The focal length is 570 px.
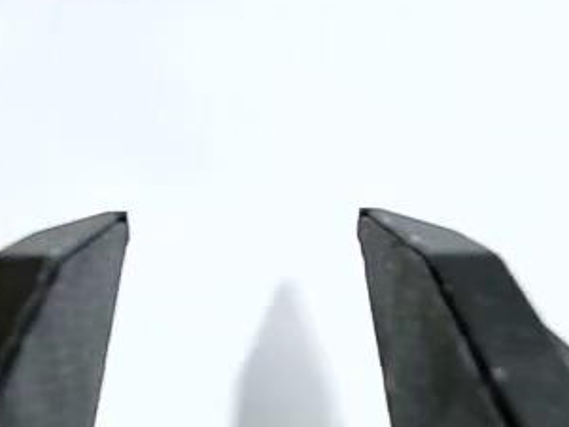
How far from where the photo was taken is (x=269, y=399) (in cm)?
12.7

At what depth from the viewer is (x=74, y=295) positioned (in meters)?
0.072

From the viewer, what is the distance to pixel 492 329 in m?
0.064

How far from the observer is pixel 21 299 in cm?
6.4

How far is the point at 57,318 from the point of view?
6.7 cm

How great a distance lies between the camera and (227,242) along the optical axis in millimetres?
146

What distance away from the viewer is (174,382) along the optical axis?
12.2cm

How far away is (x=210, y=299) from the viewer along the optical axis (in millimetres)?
136

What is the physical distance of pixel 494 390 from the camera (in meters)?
0.059
